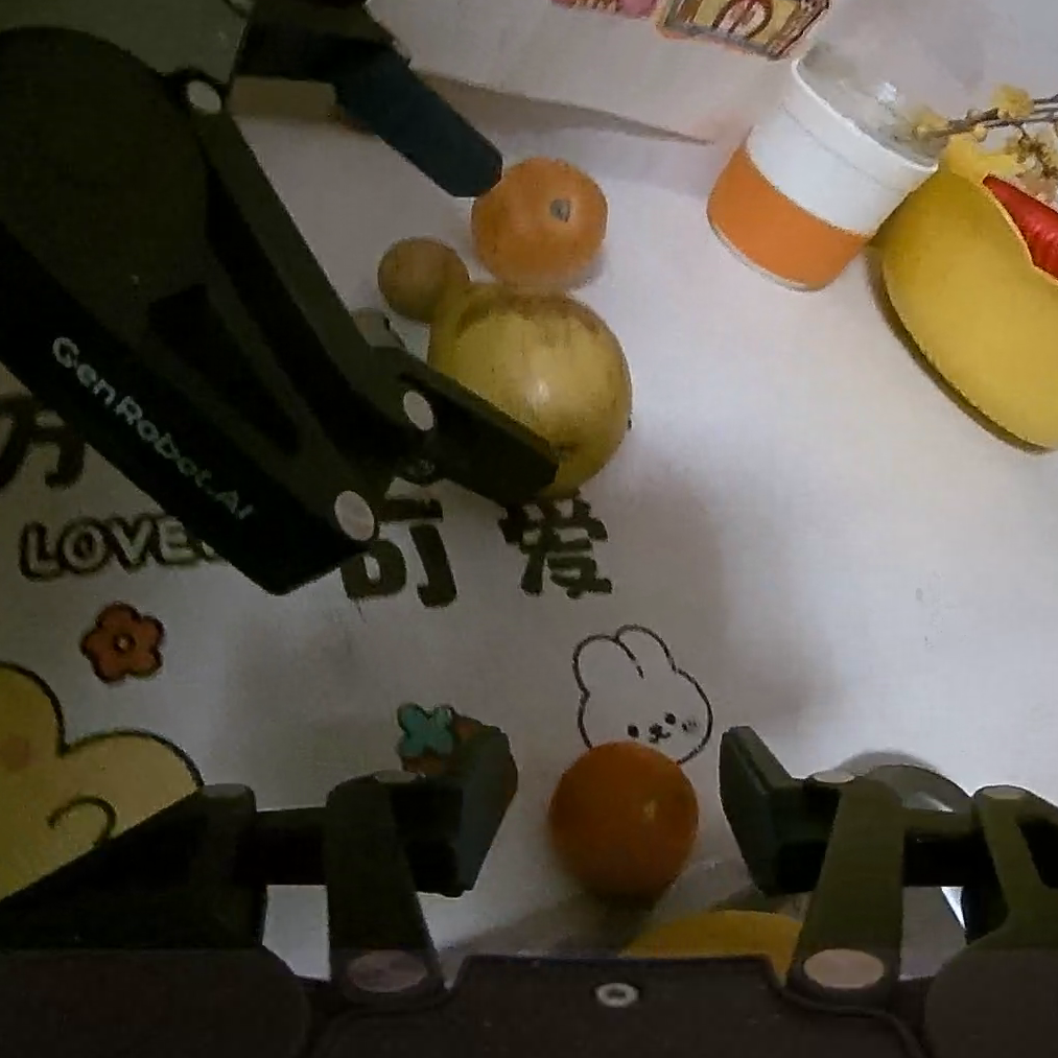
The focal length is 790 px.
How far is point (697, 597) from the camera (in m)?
0.227
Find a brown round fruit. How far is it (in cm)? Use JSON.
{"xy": [419, 274], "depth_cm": 22.0}
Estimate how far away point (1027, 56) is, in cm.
34.1
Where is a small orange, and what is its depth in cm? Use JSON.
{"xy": [621, 812], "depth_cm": 15.5}
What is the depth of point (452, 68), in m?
0.258
